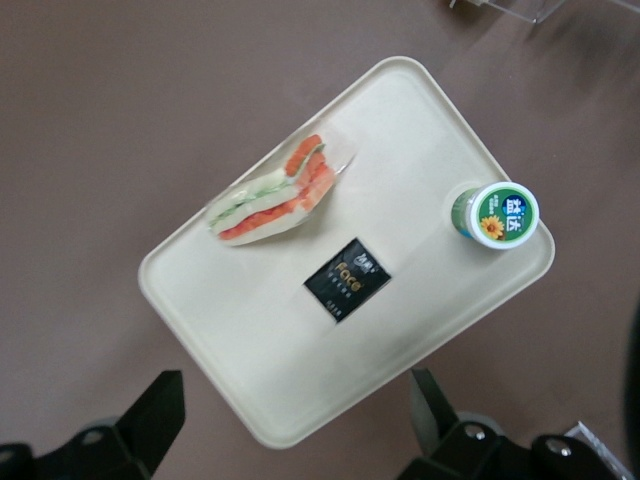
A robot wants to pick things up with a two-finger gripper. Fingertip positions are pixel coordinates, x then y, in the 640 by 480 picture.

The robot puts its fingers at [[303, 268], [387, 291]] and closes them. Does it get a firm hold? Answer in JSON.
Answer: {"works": true}

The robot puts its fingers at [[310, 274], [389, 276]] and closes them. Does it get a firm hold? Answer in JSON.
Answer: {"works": false, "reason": "finger_hits_object"}

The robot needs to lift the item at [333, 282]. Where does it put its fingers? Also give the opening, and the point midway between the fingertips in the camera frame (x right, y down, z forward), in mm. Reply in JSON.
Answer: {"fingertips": [[323, 250], [371, 305]], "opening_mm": 77, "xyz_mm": [24, 39, 403]}

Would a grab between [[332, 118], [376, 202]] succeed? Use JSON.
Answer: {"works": false, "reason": "misses"}

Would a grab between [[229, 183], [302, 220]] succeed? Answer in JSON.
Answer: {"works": false, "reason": "finger_hits_object"}

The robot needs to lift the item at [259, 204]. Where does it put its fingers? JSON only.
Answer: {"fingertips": [[261, 159], [269, 242]]}

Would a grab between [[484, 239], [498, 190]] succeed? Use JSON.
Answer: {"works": false, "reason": "too_narrow"}

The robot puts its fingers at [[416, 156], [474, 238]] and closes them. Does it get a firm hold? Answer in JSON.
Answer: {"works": false, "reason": "finger_hits_object"}

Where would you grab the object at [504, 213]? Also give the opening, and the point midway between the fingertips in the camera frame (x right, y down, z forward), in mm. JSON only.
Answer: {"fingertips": [[486, 257], [495, 171]], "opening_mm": 76, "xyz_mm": [147, -23, 339]}

